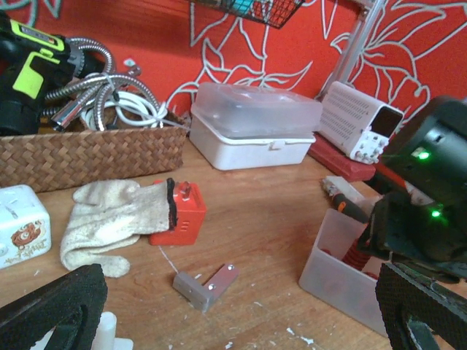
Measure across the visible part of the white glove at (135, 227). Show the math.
Actual size ~ 12.2 cm
Edges: (65, 229), (174, 227)
Apparent size = sqrt((174 - 65)**2 + (229 - 227)**2) = 109 px
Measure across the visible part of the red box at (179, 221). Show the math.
Actual size ~ 8.4 cm
Edges: (169, 245), (197, 185)
Apparent size = sqrt((197 - 169)**2 + (245 - 185)**2) = 66 px
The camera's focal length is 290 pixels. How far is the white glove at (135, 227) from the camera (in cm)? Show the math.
Depth = focal length * actual size / apparent size = 290 * 12.2 / 109 = 32.5 cm
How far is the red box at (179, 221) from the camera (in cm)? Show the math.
Depth = focal length * actual size / apparent size = 290 * 8.4 / 66 = 36.9 cm
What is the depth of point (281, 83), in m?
0.756
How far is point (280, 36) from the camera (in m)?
0.672
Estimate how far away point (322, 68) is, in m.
0.799
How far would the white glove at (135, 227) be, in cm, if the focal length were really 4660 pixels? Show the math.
Depth = focal length * actual size / apparent size = 4660 * 12.2 / 109 = 521.6 cm
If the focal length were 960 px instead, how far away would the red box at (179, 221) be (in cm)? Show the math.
Depth = focal length * actual size / apparent size = 960 * 8.4 / 66 = 122.2 cm
